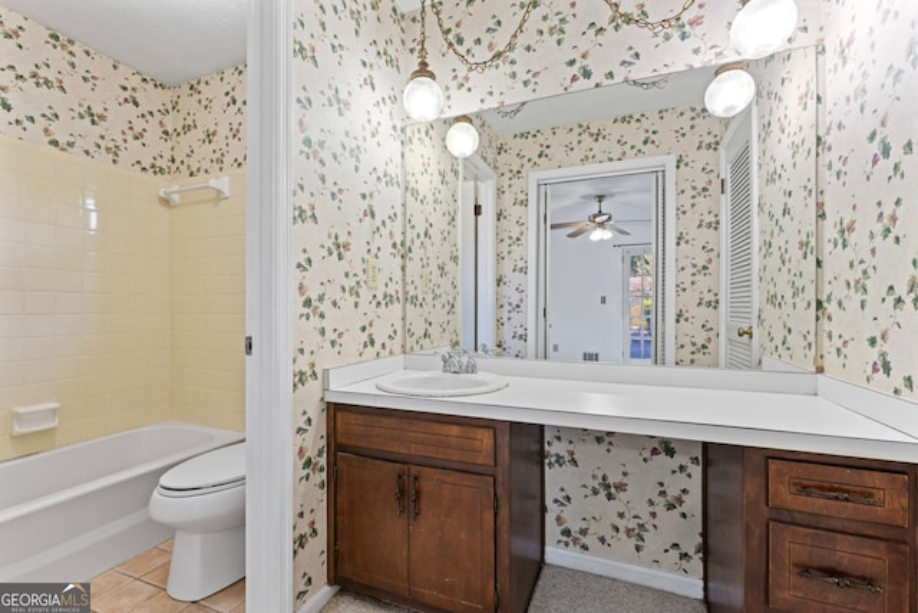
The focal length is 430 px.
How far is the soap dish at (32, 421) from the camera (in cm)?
210.9
